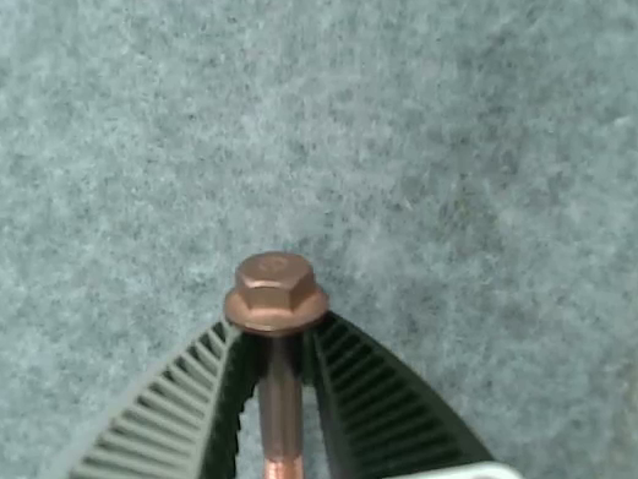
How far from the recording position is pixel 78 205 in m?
0.140

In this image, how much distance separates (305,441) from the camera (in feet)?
0.452

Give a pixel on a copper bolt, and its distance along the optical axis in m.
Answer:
[277,292], 0.111 m

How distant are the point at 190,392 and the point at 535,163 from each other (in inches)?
4.26

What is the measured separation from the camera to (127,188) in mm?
141

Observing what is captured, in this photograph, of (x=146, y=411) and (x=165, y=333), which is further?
(x=165, y=333)

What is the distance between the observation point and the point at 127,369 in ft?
0.441

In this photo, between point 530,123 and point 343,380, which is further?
point 530,123

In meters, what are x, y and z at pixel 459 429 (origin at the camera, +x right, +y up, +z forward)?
(0.023, -0.031, 0.089)

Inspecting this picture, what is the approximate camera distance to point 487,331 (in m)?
0.143

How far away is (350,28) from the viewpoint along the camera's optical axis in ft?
0.500

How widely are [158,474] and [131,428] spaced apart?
1.2 centimetres

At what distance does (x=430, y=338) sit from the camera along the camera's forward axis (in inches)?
5.56

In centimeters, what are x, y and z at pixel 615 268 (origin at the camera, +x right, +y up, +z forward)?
(7.9, -0.8, 14.8)

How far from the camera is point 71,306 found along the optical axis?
13.6 centimetres

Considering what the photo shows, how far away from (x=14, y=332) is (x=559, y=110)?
152 millimetres

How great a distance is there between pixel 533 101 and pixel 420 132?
33mm
